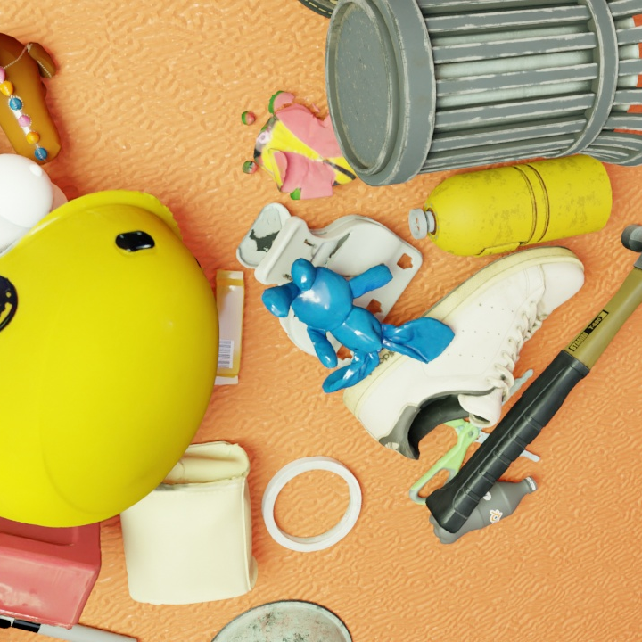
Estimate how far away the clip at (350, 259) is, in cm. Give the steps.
Edge pixels: (251, 225), (385, 317)
True size: about 13.5 cm
Size in pixels = sqrt((385 - 251)^2 + (317 - 225)^2) = 163 px
Focal length: about 820 px
Distance = focal length * true size / size in pixels = 820 * 13.5 / 163 = 67.9 cm
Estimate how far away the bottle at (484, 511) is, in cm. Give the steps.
Edge pixels: (434, 533), (535, 481)
True size: about 11.0 cm
Size in pixels = sqrt((535 - 434)^2 + (533 - 481)^2) = 114 px
Distance = focal length * true size / size in pixels = 820 * 11.0 / 114 = 79.1 cm
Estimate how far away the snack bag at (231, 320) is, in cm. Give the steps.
Edge pixels: (230, 270), (229, 384)
True size: about 9.6 cm
Size in pixels = sqrt((230 - 229)^2 + (384 - 270)^2) = 114 px
Distance = focal length * true size / size in pixels = 820 * 9.6 / 114 = 69.1 cm
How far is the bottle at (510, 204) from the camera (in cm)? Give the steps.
Edge pixels: (409, 224), (611, 191)
True size: about 17.4 cm
Size in pixels = sqrt((611 - 409)^2 + (224 - 191)^2) = 205 px
Distance = focal length * true size / size in pixels = 820 * 17.4 / 205 = 69.6 cm
